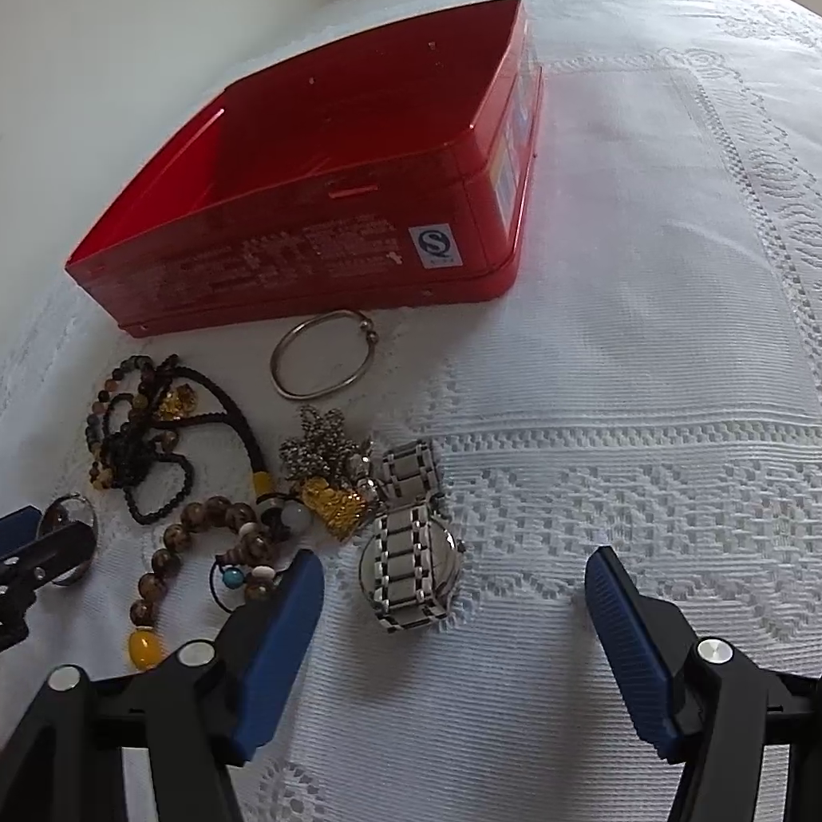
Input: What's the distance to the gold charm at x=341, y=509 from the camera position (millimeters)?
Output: Around 152 mm.
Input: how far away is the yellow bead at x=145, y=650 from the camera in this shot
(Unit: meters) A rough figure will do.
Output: Around 0.14 m.
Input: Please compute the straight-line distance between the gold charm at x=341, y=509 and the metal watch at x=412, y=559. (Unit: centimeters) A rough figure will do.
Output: Around 4 cm.
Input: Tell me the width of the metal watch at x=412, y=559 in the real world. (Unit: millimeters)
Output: Around 26 mm.
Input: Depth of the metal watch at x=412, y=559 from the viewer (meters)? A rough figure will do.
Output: Around 0.13 m.
